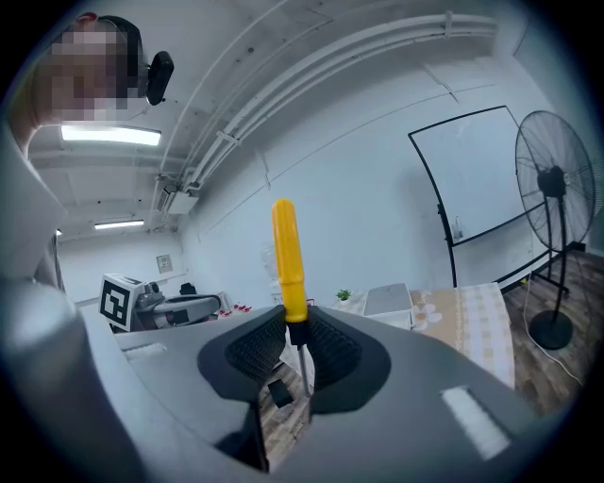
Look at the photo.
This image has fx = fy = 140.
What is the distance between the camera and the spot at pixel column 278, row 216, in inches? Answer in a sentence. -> The spot at pixel column 278, row 216 appears at a camera distance of 4.3 in.
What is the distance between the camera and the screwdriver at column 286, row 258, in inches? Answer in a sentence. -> The screwdriver at column 286, row 258 appears at a camera distance of 4.2 in.
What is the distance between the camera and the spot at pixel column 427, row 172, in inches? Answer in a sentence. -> The spot at pixel column 427, row 172 appears at a camera distance of 29.1 in.
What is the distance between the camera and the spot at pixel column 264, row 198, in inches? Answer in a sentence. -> The spot at pixel column 264, row 198 appears at a camera distance of 71.7 in.
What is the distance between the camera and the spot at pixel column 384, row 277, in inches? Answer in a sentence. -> The spot at pixel column 384, row 277 appears at a camera distance of 48.3 in.
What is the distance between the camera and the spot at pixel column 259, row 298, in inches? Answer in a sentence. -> The spot at pixel column 259, row 298 appears at a camera distance of 83.5 in.
